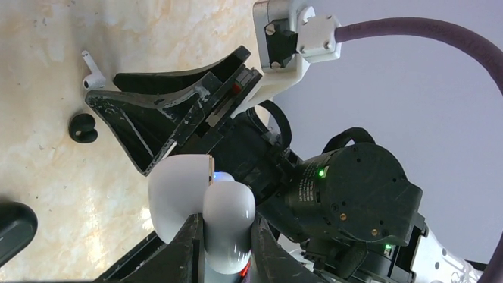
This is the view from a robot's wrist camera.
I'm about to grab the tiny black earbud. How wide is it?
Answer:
~0.8 in
